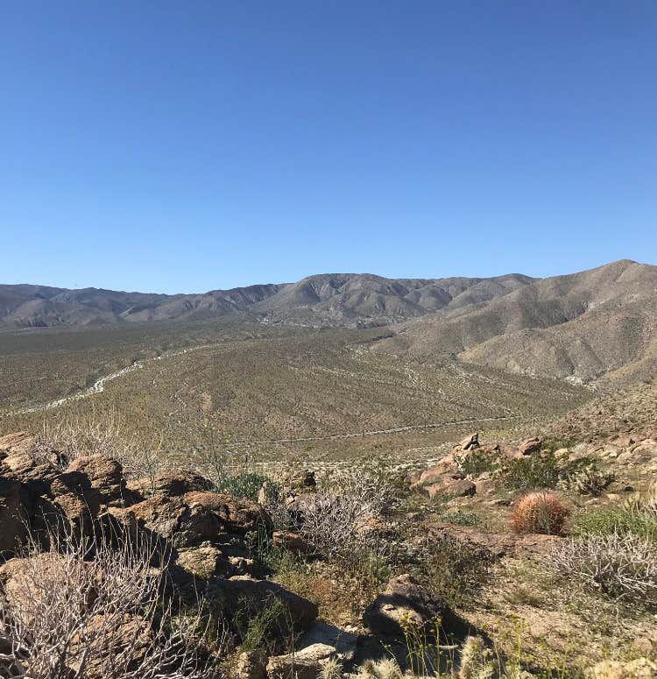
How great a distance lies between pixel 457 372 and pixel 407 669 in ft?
181

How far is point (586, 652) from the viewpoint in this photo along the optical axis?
13.0ft

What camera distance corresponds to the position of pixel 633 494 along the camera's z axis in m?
8.25

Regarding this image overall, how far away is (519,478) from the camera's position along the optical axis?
1088 centimetres

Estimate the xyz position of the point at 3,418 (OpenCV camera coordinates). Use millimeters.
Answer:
(-23910, 5808, 32688)

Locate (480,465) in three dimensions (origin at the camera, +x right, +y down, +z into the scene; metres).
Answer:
(4.77, 3.96, 13.94)

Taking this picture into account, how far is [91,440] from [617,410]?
18.3 metres

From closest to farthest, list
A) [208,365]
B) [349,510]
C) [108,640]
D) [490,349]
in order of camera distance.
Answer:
[108,640], [349,510], [208,365], [490,349]

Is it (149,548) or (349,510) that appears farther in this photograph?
(349,510)

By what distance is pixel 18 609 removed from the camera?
8.59 ft

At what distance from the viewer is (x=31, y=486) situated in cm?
455

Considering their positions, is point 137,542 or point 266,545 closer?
point 137,542

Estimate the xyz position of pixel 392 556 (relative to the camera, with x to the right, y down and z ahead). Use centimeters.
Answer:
(87, 293, 598)

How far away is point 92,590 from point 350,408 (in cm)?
3700

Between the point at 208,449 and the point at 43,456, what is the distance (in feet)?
71.0

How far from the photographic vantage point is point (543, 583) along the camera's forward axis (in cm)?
538

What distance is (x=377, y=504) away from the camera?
8430 mm

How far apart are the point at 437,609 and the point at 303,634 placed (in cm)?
140

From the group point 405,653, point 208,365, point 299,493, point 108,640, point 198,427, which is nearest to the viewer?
point 108,640

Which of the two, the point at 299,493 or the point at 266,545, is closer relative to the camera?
the point at 266,545

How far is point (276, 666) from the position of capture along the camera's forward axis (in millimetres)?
3240

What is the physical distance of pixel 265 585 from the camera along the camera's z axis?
4.18 metres

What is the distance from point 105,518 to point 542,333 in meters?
69.7
